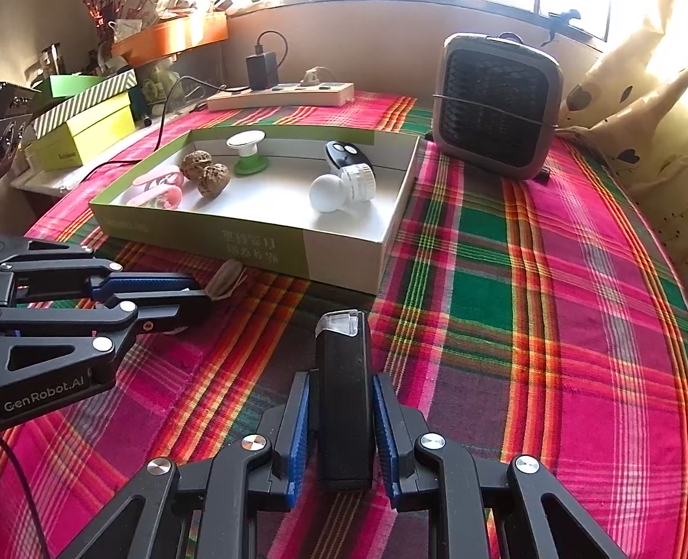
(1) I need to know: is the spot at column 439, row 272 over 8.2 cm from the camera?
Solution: yes
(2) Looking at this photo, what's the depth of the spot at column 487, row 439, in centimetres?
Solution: 10.9 cm
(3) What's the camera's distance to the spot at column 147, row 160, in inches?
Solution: 9.5 in
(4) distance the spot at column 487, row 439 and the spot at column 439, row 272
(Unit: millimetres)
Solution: 96 mm
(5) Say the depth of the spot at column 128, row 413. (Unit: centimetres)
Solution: 11.5 cm
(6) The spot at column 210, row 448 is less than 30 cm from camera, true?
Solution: yes
